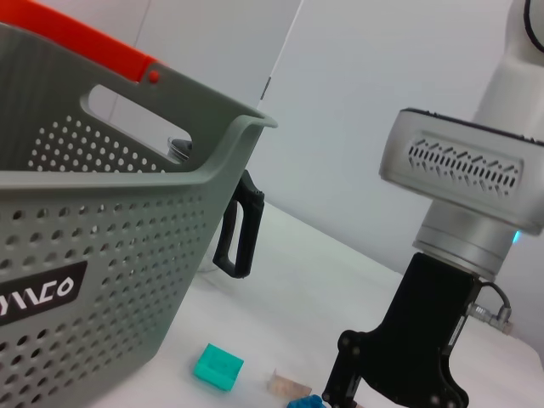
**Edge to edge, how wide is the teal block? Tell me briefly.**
That'd be about 3.1 cm.

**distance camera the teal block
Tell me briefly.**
That's 39.2 cm.

